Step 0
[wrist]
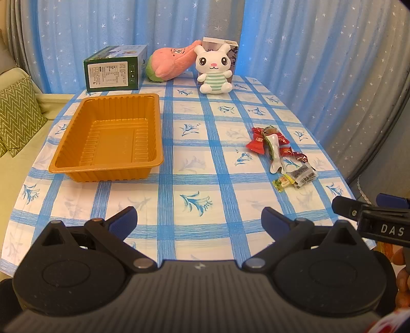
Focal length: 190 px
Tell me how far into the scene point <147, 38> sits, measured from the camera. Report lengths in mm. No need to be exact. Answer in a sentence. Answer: The camera is separated from point <147, 38> by 810 mm.
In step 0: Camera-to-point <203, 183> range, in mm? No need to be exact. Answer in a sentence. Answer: The estimated depth of point <203, 183> from the camera is 370 mm.
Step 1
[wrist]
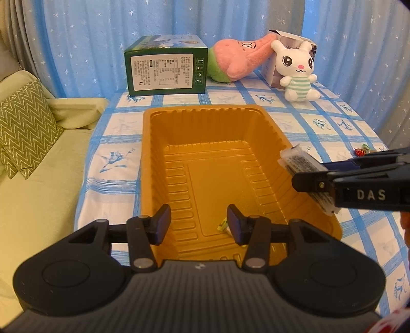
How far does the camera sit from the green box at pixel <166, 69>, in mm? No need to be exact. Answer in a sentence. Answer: The green box at pixel <166, 69> is at a depth of 422 mm.
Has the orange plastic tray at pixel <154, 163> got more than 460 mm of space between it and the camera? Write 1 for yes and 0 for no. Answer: 0
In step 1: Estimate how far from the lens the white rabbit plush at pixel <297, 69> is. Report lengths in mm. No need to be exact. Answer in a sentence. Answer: The range from the camera to the white rabbit plush at pixel <297, 69> is 429 mm.
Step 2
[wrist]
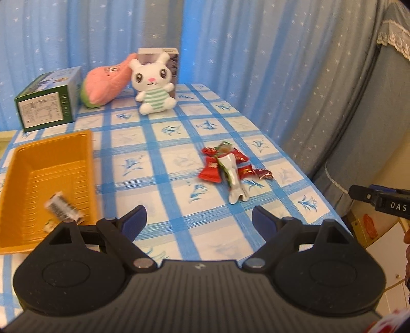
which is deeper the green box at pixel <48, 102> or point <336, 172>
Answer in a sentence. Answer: For the green box at pixel <48, 102> versus point <336, 172>, the deeper object is point <336, 172>.
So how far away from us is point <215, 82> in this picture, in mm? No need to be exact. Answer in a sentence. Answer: The distance from the camera to point <215, 82> is 865 mm.
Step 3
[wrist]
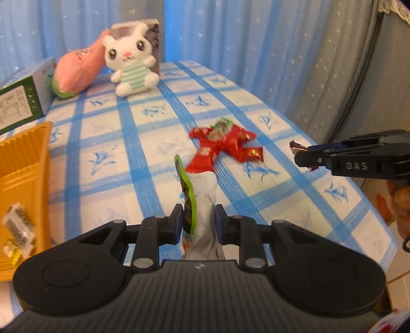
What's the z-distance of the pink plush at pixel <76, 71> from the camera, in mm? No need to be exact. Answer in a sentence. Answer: The range from the camera to the pink plush at pixel <76, 71> is 397 mm.
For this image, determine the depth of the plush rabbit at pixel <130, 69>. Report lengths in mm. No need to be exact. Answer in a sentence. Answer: The plush rabbit at pixel <130, 69> appears at a camera distance of 408 mm.
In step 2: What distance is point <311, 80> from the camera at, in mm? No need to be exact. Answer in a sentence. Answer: Point <311, 80> sits 915 mm from the camera.
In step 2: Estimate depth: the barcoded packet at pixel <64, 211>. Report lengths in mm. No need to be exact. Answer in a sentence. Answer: Seen from the camera, the barcoded packet at pixel <64, 211> lies at a depth of 266 mm.
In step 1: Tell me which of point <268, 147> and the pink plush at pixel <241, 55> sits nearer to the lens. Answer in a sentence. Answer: Measured from the camera, the closer of point <268, 147> and the pink plush at pixel <241, 55> is point <268, 147>.
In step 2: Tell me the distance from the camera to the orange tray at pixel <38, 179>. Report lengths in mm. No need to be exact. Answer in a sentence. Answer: The camera sees the orange tray at pixel <38, 179> at a depth of 323 mm.
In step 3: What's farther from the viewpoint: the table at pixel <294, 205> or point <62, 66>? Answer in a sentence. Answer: Comparing the table at pixel <294, 205> with point <62, 66>, the object at greater depth is point <62, 66>.
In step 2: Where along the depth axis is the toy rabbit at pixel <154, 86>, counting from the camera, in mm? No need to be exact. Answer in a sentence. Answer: The camera sees the toy rabbit at pixel <154, 86> at a depth of 528 mm.
